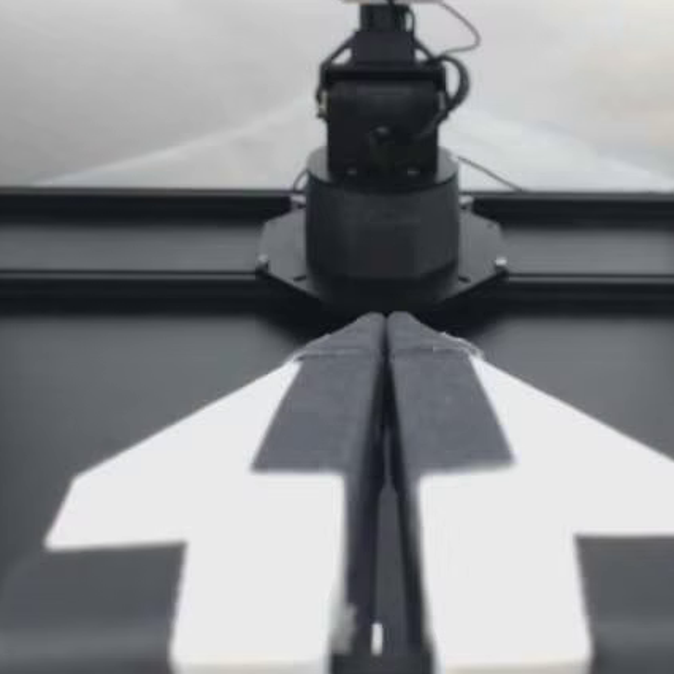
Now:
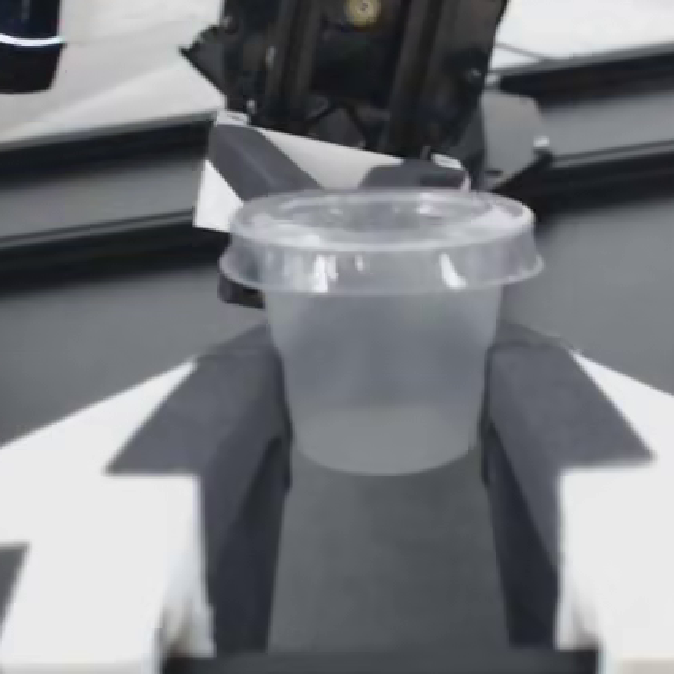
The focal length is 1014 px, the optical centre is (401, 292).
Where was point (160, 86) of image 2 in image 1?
[194, 157]
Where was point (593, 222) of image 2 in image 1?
[535, 327]
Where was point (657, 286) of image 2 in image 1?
[574, 380]
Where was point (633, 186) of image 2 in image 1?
[567, 304]
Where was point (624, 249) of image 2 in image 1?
[554, 350]
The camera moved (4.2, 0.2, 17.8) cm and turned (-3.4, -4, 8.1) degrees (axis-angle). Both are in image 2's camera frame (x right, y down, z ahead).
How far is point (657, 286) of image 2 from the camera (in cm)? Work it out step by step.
Same point in image 1: (574, 380)
Lens distortion: small
Without the rotation = (574, 380) rotated by (3.4, 4, -8.1) degrees = (654, 290)
Disparity in y = 290 - 286 = 4 px, too small to triangulate
Depth by eye ≈ 47.2 cm
